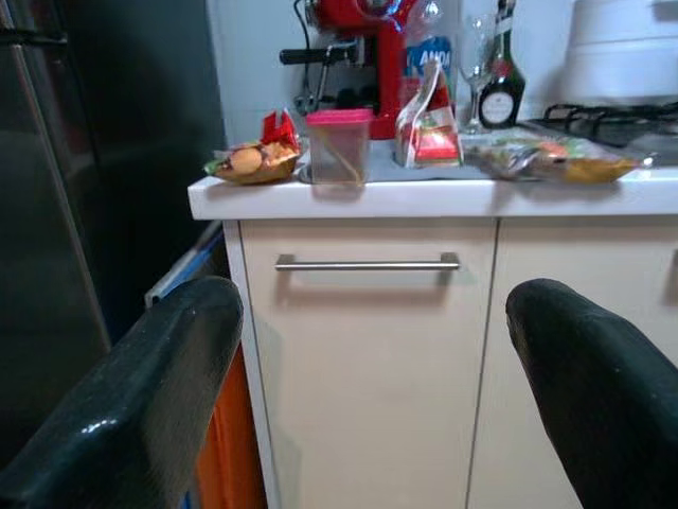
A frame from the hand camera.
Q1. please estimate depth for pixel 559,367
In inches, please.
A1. ~3.2 inches

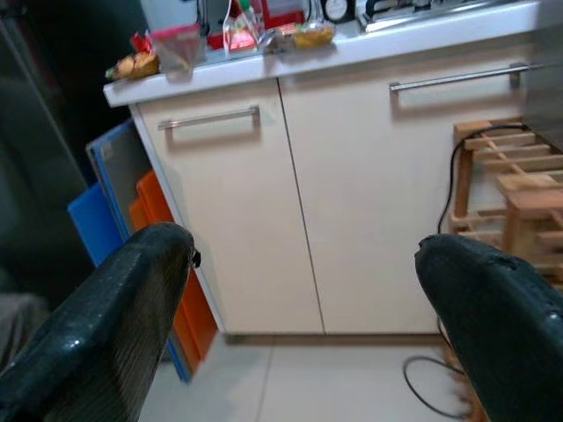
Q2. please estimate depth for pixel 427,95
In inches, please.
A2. ~23.0 inches

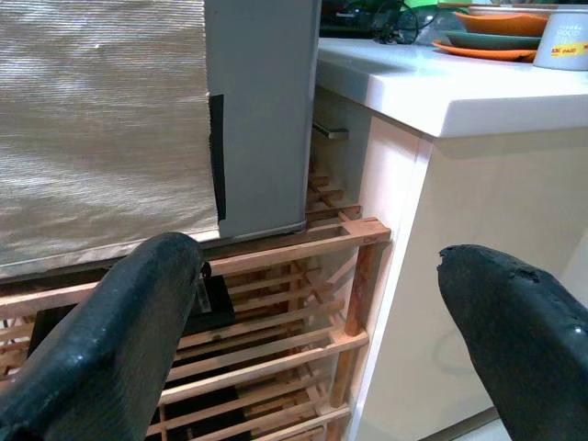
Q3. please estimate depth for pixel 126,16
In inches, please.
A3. ~9.6 inches

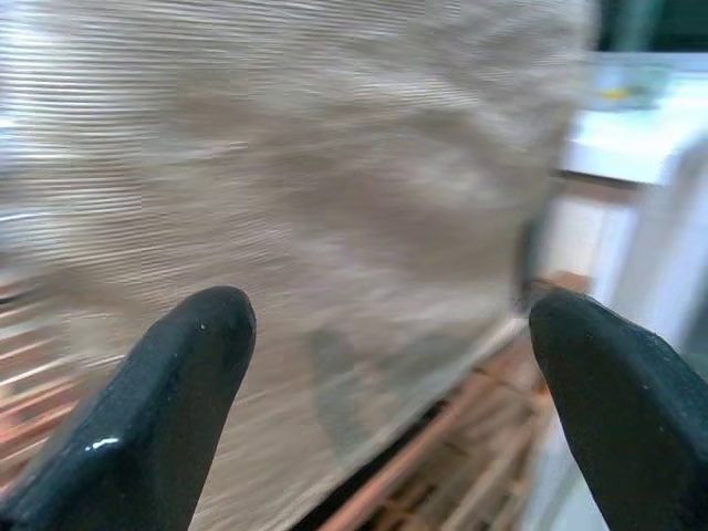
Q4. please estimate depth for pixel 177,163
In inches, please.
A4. ~5.4 inches

